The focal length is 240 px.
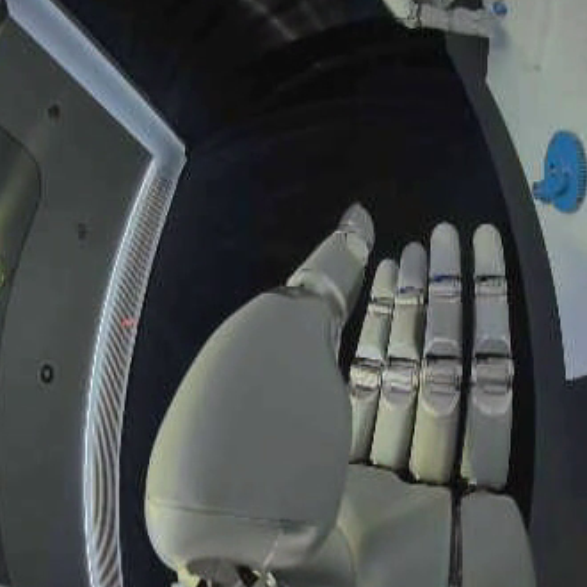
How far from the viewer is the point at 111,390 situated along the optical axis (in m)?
1.03

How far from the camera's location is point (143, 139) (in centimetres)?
137.4

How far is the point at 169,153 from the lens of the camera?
1.57 m

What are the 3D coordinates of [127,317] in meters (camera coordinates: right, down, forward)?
(-0.958, 0.090, 1.194)

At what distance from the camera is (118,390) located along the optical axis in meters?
1.06

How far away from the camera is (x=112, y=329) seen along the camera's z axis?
3.636ft

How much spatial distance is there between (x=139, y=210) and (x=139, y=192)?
0.11m

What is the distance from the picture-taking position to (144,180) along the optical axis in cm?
138.8

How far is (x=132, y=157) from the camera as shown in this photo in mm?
1315

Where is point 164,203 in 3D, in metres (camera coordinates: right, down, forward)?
(-0.900, -0.507, 1.508)

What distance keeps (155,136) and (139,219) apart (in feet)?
1.79

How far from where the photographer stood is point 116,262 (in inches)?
46.83

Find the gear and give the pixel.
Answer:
(562, 169)
